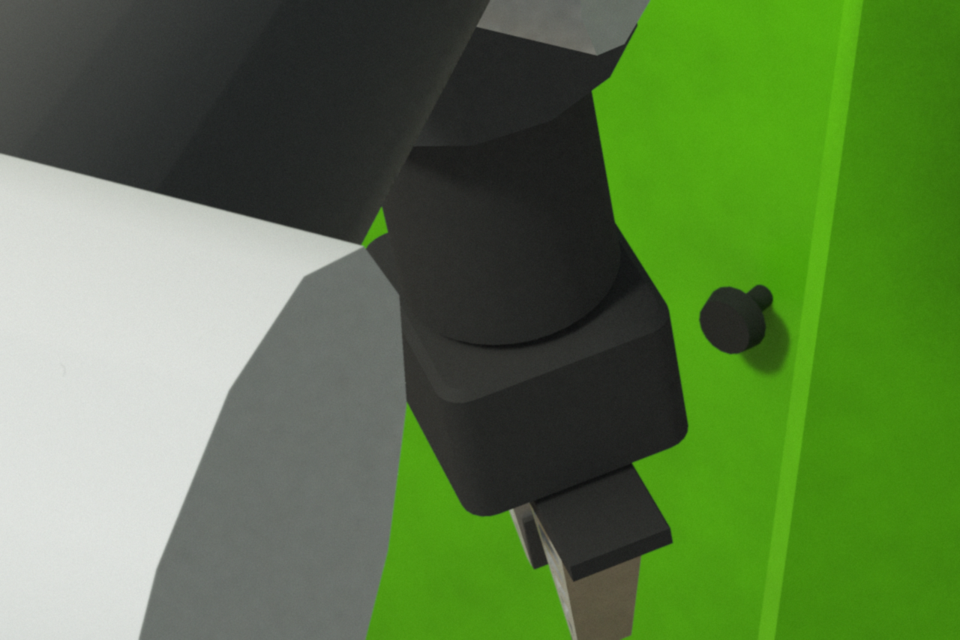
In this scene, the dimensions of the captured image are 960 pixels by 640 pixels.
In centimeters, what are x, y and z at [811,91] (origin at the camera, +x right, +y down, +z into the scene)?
(12.7, -8.7, 137.8)

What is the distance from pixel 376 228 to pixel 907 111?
577mm

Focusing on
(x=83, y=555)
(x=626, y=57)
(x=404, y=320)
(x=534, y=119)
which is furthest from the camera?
(x=626, y=57)

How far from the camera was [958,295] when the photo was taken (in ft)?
3.497

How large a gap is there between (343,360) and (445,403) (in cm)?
35.4

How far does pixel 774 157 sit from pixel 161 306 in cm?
102.4

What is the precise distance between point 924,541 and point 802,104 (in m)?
0.300

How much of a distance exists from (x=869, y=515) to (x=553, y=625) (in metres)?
0.524

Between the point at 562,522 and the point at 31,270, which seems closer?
the point at 31,270

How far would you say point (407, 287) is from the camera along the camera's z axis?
2.571 ft

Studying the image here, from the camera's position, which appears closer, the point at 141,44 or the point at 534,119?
the point at 141,44

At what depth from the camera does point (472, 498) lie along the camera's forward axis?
79.7 cm

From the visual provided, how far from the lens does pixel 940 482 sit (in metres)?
1.112

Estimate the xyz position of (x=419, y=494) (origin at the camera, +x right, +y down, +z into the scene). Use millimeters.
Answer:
(-27, 80, 1640)

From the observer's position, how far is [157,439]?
381 millimetres

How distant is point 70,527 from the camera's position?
378 mm

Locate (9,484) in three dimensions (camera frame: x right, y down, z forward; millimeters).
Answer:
(-50, 17, 381)

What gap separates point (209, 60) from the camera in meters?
0.488

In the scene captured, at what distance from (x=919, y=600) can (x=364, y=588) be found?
0.701m

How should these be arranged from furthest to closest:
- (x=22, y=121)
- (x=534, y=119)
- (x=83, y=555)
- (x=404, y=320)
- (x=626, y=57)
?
(x=626, y=57) > (x=404, y=320) > (x=534, y=119) > (x=22, y=121) > (x=83, y=555)

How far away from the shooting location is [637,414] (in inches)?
31.31

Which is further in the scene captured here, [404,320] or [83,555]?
[404,320]

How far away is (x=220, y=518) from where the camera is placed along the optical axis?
39.2 cm
